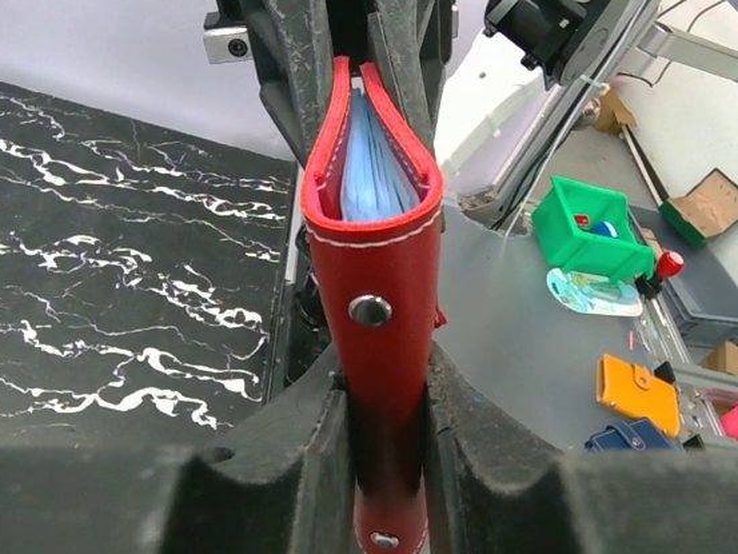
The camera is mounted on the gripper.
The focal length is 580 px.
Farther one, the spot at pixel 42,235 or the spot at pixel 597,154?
the spot at pixel 597,154
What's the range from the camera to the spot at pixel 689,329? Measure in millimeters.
about 2219mm
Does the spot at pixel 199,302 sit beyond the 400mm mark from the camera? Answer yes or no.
yes
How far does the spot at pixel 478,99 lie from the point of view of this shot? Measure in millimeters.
about 486mm
